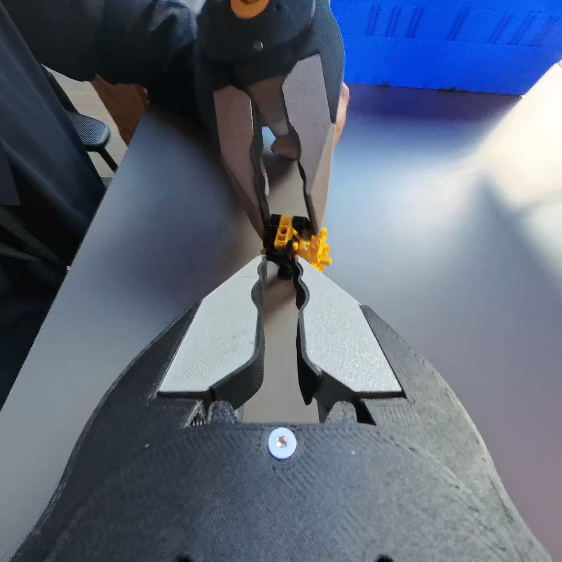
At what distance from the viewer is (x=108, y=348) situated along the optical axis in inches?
6.72

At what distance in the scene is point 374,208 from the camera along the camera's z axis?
23.1 centimetres

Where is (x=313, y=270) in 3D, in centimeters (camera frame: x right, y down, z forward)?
(1.7, -0.5, 11.9)

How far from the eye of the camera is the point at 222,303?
9.5 cm

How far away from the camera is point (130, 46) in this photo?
261mm

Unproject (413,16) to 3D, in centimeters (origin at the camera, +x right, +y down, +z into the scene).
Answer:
(14.4, -28.8, 25.7)

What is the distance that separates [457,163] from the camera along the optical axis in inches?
10.25

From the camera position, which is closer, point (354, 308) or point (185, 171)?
point (354, 308)

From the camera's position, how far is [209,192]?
0.238 metres

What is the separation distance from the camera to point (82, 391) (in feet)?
0.519

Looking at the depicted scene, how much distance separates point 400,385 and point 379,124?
1.074 feet

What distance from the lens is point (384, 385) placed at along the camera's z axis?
2.58 inches

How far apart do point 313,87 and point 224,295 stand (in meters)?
0.133

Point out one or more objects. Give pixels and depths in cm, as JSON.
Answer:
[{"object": "blue bin", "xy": [450, 45], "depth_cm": 27.7}]

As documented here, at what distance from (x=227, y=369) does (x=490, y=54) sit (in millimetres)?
449

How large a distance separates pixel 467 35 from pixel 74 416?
20.26 inches

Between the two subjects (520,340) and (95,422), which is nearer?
(95,422)

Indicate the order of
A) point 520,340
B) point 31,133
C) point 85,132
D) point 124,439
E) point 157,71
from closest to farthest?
point 124,439 < point 520,340 < point 31,133 < point 157,71 < point 85,132
